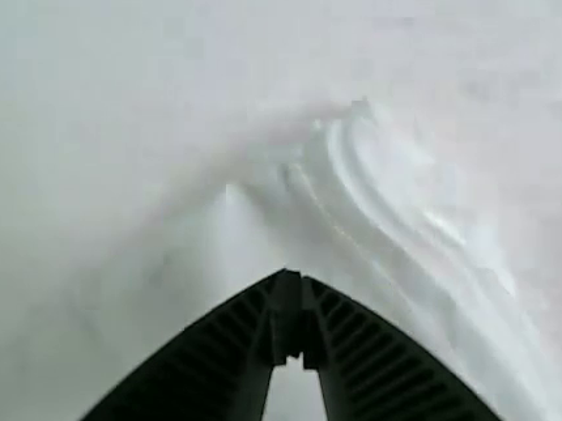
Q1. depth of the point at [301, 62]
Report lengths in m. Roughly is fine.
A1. 0.19

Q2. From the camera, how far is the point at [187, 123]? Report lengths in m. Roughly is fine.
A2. 0.20

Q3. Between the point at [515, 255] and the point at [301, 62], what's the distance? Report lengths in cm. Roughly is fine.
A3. 10

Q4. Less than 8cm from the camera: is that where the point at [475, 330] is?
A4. No

